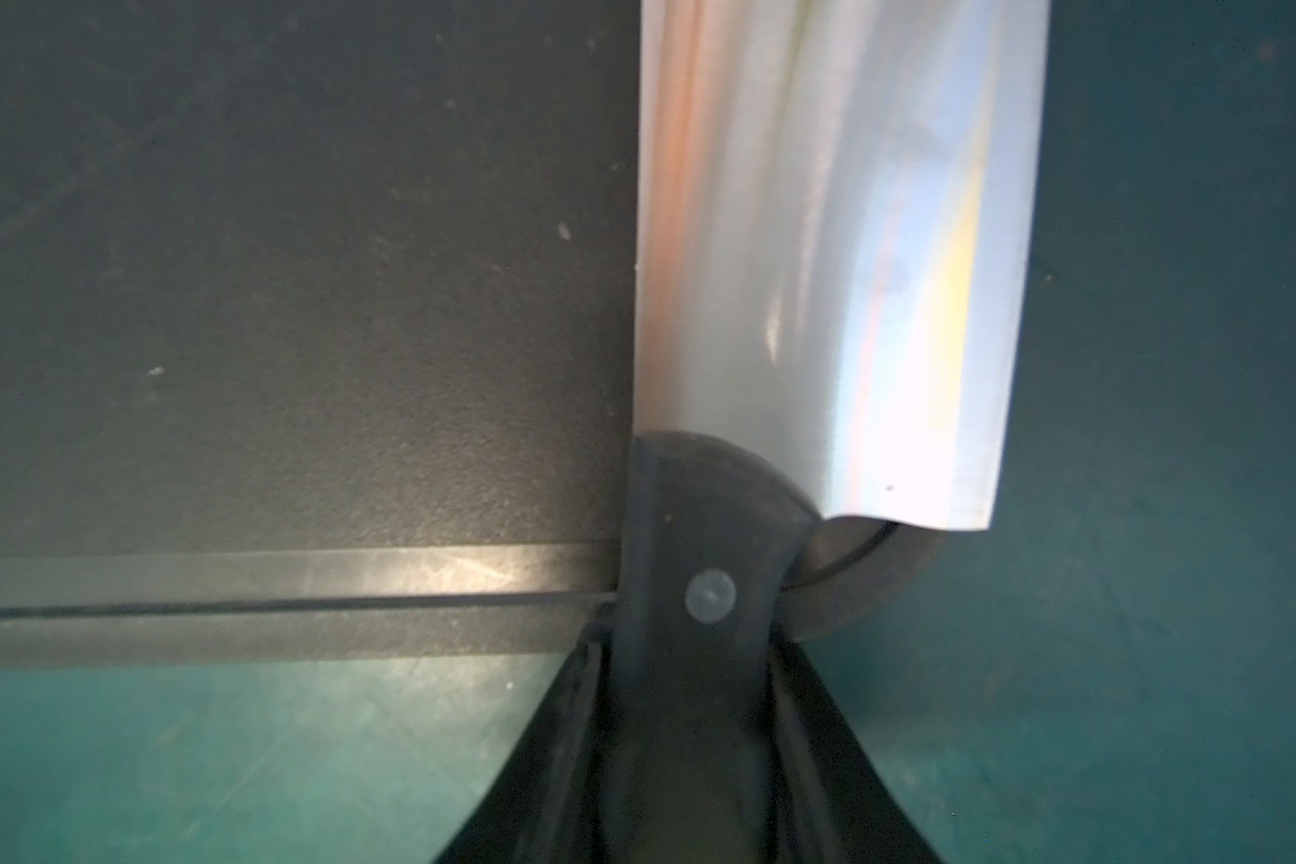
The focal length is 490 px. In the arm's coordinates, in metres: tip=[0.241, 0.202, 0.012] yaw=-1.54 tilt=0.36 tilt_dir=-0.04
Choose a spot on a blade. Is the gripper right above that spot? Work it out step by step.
Blade: pixel (841, 111)
Going straight down, the gripper lands at: (690, 687)
Offset right in the picture ~ 0.023 m
Offset up in the picture ~ 0.098 m
Picture right, in the arm's axes = (cos(yaw), sin(yaw)) = (cos(-1.54), sin(-1.54)) = (0.031, -1.000)
Picture up, in the arm's axes = (-sin(yaw), cos(yaw)) = (1.000, 0.031)
Move = offset right * picture right + offset up * picture up = 0.023 * (0.031, -1.000) + 0.098 * (1.000, 0.031) = (0.099, -0.020) m
New position = tip + move = (0.241, 0.202) + (0.099, -0.020) = (0.340, 0.182) m
Distance to move = sqrt(0.099**2 + (-0.020)**2) = 0.101 m
Lined up (within 0.02 m)? 0.101 >= 0.02, so no
